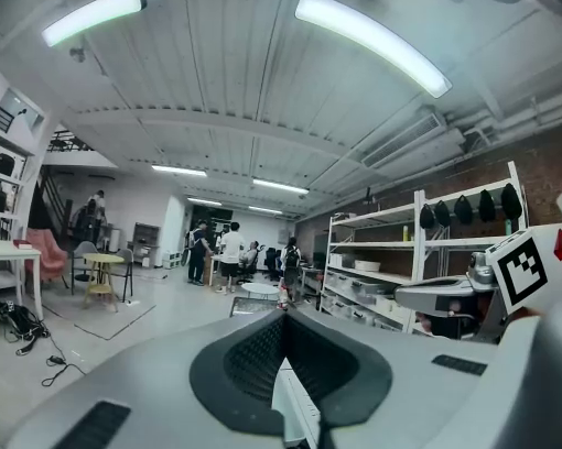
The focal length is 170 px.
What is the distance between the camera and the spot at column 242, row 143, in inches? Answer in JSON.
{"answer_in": 109.3}

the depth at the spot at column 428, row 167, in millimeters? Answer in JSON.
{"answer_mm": 1999}

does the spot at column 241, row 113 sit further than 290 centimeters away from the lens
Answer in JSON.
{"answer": false}

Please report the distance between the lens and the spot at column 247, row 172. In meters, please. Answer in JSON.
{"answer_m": 3.971}

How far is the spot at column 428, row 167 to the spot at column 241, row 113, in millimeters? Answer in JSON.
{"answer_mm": 2882}

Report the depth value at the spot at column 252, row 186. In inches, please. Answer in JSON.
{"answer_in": 190.4}

